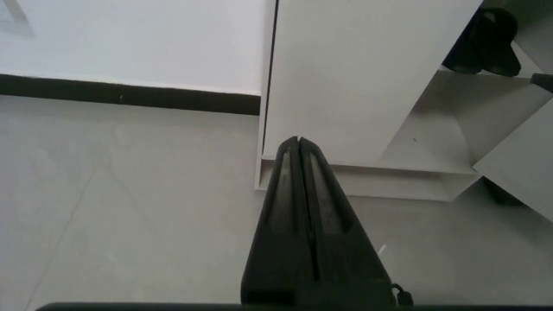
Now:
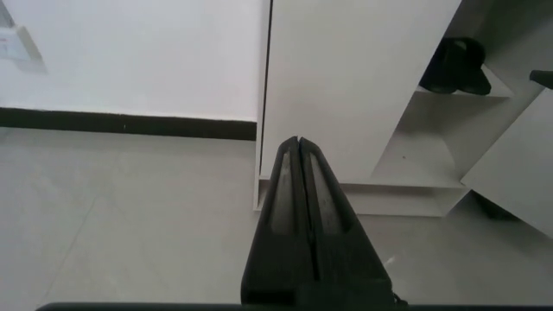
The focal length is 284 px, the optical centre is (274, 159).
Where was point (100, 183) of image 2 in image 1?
[97, 157]
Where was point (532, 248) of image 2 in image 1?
[538, 236]
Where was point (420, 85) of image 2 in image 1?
[442, 65]
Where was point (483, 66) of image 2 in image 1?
[513, 43]
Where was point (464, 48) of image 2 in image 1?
[493, 21]
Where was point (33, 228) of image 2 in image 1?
[30, 202]
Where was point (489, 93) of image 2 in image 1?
[517, 75]
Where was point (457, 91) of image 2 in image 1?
[482, 71]
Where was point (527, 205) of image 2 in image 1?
[542, 195]
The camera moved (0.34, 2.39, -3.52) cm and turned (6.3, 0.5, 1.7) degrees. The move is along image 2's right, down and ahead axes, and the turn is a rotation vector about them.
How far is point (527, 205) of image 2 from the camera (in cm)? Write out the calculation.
In image 1: (542, 195)
Lens distortion: small
Without the rotation = (542, 195) rotated by (-6.3, -0.5, -1.7) degrees = (544, 219)
Parallax in x = 544 - 527 = 17 px
Pixels from centre = 544 - 274 = 270 px
Depth = (focal length * move right - pixels from centre * move ahead) / parallax = (284 * 0.34 - 270 * (-3.52)) / 17 = (96.56 - (-950.4)) / 17 = 1046.96 / 17 = 61.6 cm
